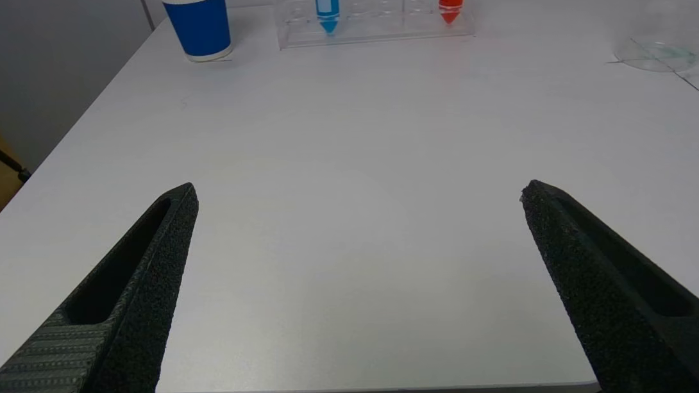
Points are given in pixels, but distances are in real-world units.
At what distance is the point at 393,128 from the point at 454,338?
0.692ft

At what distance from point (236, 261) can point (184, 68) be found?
33.0 centimetres

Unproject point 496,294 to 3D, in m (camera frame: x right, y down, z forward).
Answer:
(0.089, 0.059, 0.252)

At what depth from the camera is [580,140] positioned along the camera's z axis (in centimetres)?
36.0

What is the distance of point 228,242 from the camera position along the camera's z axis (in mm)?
295

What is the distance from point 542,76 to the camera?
1.440ft

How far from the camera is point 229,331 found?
0.242 m

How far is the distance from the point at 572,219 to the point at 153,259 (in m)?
0.099

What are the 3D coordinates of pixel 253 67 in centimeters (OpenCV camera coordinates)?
(-11.5, -15.4, 49.5)

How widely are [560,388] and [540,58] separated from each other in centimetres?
37.2

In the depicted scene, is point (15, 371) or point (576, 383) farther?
point (576, 383)

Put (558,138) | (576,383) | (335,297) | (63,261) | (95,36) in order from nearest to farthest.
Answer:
1. (576,383)
2. (335,297)
3. (63,261)
4. (558,138)
5. (95,36)

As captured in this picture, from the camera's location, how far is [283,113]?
1.369 feet

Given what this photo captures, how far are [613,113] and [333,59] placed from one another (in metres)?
0.294

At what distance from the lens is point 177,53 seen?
539 mm

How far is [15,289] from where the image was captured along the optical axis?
273 mm

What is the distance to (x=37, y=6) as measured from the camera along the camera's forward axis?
676mm

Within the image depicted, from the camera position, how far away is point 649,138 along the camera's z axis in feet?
1.168

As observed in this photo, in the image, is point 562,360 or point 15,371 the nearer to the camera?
point 15,371

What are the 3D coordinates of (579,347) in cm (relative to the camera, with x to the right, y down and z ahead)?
(12.4, 8.2, 22.6)

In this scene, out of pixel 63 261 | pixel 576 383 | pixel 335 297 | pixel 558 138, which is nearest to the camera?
pixel 576 383

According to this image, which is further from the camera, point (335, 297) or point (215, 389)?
point (335, 297)

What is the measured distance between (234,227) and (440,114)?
22.0cm
